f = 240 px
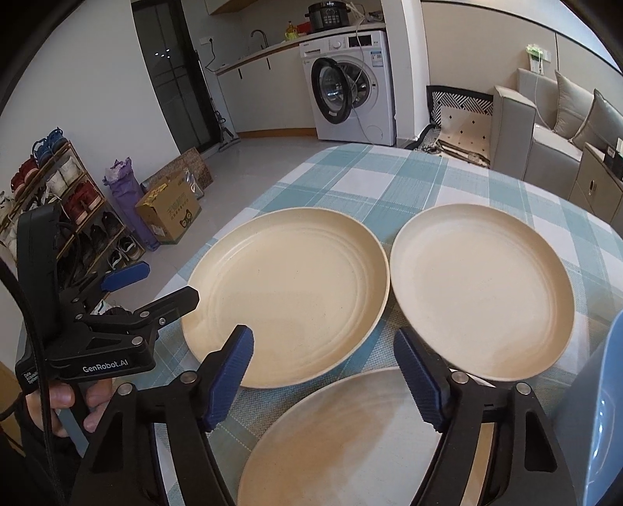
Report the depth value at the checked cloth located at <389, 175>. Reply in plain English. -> 33.5 centimetres.
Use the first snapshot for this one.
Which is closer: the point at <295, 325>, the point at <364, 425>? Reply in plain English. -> The point at <364, 425>, I think.
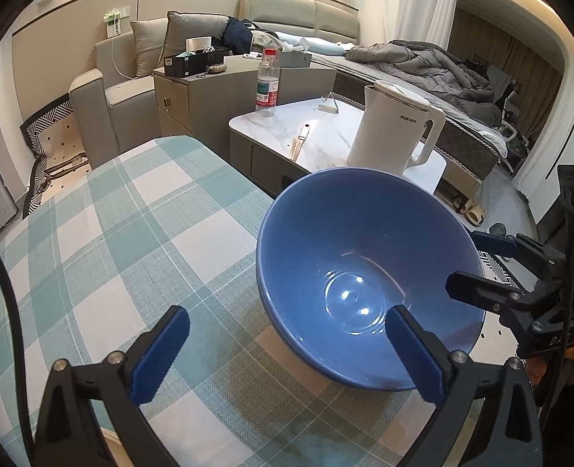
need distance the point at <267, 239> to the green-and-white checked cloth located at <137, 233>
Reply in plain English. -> It's about 19.5 centimetres.
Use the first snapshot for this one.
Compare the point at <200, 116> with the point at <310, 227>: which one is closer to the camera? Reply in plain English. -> The point at <310, 227> is in front.
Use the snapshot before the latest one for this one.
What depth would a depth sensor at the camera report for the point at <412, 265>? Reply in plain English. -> 21.4 centimetres from the camera.
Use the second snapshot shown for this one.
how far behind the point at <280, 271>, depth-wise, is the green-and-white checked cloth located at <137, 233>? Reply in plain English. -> My estimate is 9.1 centimetres.
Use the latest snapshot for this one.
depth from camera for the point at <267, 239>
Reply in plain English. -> Estimated at 14.0 centimetres.
